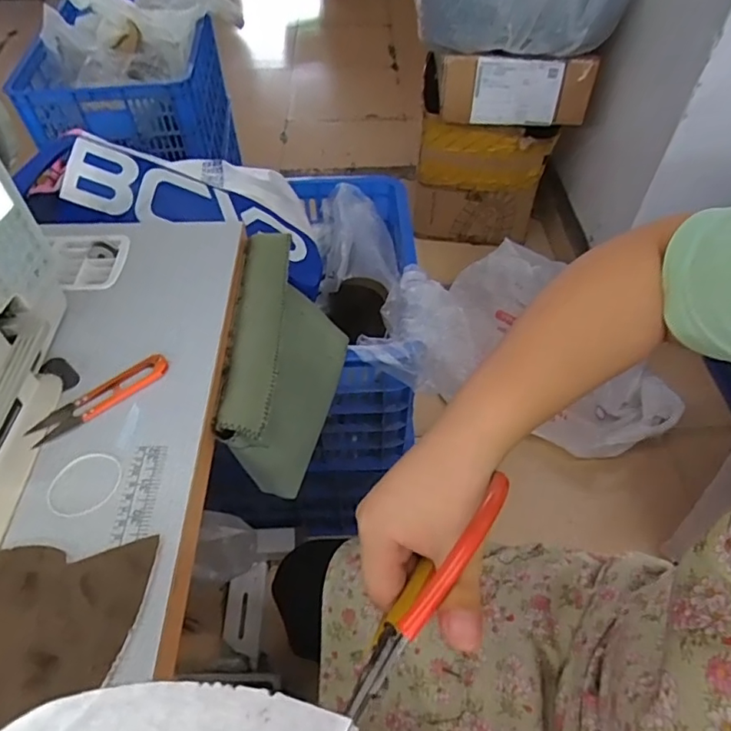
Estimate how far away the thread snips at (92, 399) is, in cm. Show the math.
Edge pixels: (26, 435), (165, 356)
True size ~ 13.2 cm
Size in pixels = sqrt((165 - 26)**2 + (435 - 356)**2) = 160 px
Focal length ~ 540 px
Distance = focal length * true size / size in pixels = 540 * 13.2 / 160 = 44.5 cm
